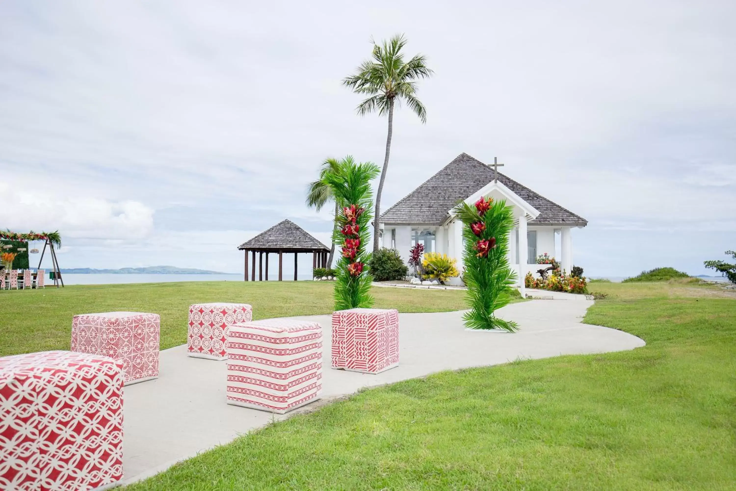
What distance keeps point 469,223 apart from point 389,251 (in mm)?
16130

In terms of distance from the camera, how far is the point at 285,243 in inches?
1259

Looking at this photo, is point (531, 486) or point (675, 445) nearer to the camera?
point (531, 486)

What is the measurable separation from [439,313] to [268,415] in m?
9.61

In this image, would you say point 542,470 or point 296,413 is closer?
point 542,470

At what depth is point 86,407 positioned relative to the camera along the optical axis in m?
3.06

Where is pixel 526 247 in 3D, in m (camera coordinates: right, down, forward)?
(7.08, 0.10, 21.59)

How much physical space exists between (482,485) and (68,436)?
2.57m

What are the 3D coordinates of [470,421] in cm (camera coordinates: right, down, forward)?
(88, 150, 412)

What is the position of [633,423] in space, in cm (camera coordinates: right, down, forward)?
(219, 147, 398)

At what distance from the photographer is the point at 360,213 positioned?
9789mm

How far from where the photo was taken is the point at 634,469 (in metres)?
3.14

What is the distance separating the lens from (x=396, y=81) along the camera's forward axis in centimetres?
2859

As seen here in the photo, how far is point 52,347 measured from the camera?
25.5 feet

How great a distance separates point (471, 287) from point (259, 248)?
76.9 ft

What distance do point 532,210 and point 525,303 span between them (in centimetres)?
670

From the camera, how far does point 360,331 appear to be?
21.0 ft

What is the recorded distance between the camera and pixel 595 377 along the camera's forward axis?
5.57 metres

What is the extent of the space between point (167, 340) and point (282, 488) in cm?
652

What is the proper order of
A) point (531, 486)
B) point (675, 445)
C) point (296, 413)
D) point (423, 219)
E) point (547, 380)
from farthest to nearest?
point (423, 219)
point (547, 380)
point (296, 413)
point (675, 445)
point (531, 486)

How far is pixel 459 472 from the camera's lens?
3145mm

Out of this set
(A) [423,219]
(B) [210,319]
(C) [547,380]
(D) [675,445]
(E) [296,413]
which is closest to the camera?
(D) [675,445]

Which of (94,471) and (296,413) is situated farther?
(296,413)
